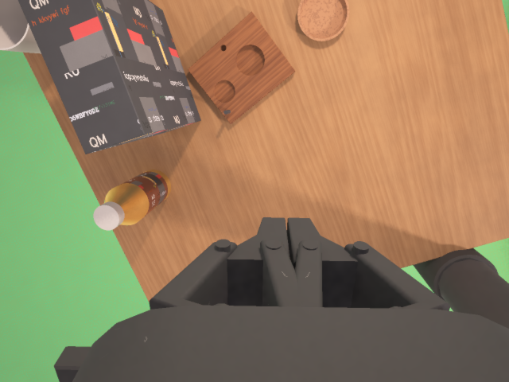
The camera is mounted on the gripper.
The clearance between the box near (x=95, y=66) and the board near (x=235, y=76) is 0.8 cm.
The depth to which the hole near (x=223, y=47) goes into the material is 0.9 cm.
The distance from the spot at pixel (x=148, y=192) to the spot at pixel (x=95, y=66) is 19.0 cm.
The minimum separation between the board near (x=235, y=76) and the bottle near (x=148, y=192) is 12.8 cm.
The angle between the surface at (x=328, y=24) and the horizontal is 0 degrees.
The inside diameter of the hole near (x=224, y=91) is 3.0 cm.
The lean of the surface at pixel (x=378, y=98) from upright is 90 degrees.
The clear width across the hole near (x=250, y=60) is 3.9 cm.
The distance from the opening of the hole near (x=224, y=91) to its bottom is 0.5 cm.
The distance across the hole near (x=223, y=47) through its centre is 0.8 cm.
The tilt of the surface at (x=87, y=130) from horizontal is 0 degrees.
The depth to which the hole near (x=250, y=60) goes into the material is 0.8 cm.
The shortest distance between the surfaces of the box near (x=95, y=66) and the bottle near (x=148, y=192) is 5.7 cm.
